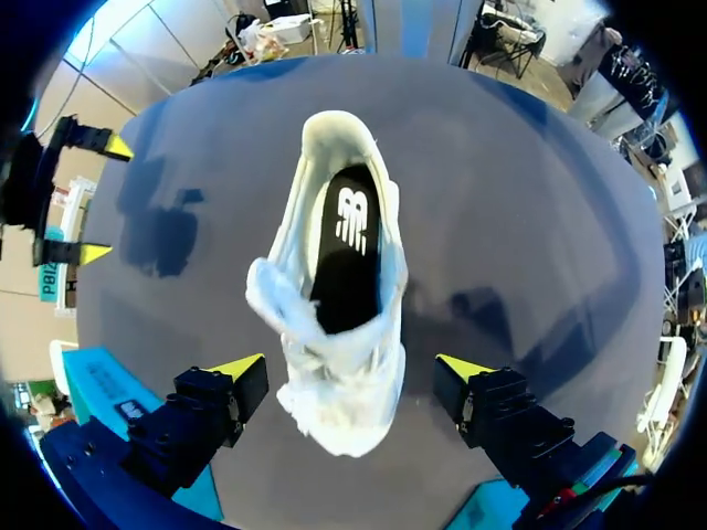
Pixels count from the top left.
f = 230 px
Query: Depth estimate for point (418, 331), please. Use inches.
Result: Approximately 8.7in.
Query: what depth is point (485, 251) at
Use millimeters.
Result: Approximately 222mm.
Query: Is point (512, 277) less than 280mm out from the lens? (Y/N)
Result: Y.
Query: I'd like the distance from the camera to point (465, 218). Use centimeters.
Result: Approximately 22.8cm.
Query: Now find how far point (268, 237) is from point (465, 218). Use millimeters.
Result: Approximately 218mm.
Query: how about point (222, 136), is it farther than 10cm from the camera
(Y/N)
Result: Y.
